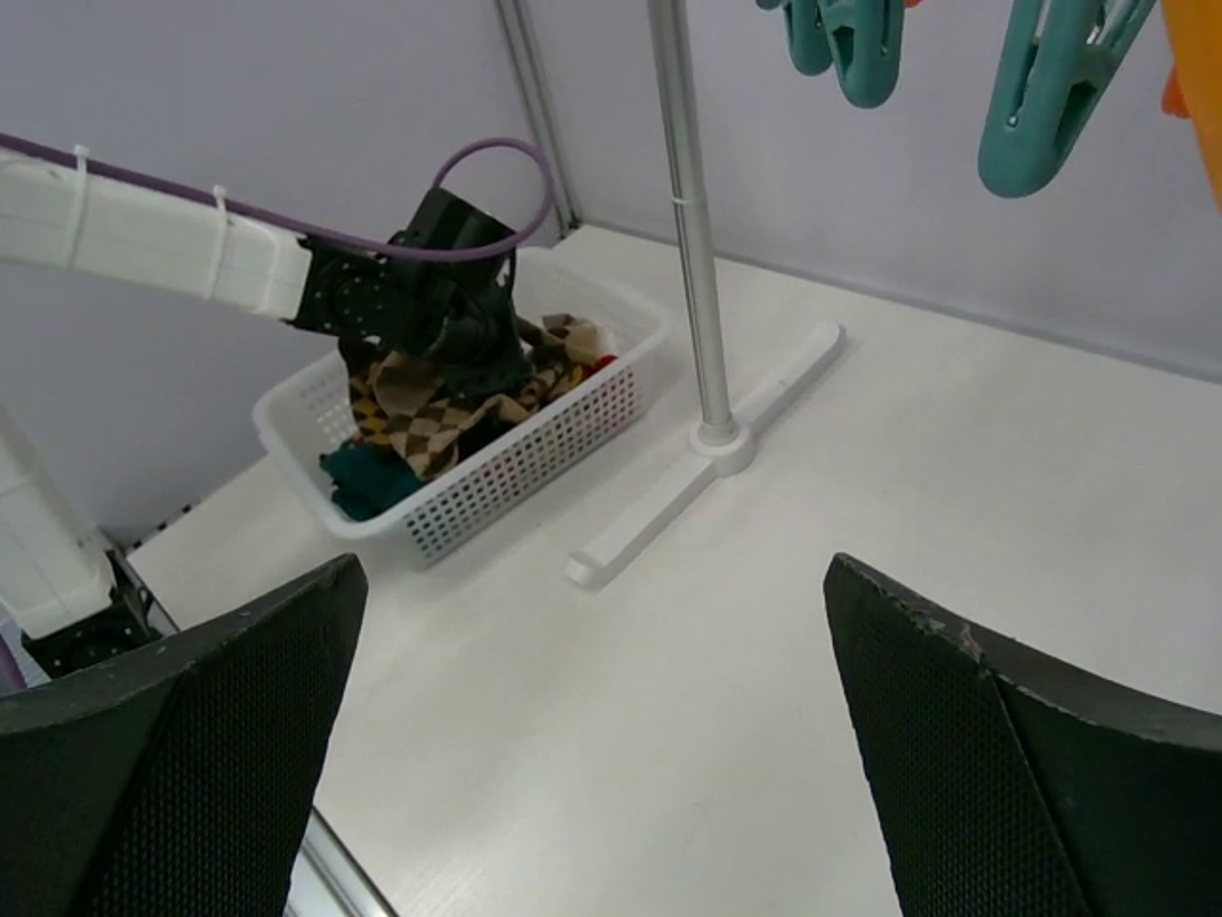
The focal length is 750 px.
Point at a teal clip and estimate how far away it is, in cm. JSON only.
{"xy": [863, 27], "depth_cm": 20.2}
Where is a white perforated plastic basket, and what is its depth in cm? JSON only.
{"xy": [302, 419], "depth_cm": 73.3}
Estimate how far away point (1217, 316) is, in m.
0.61
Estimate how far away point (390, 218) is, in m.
0.92
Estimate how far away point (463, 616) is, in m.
0.61
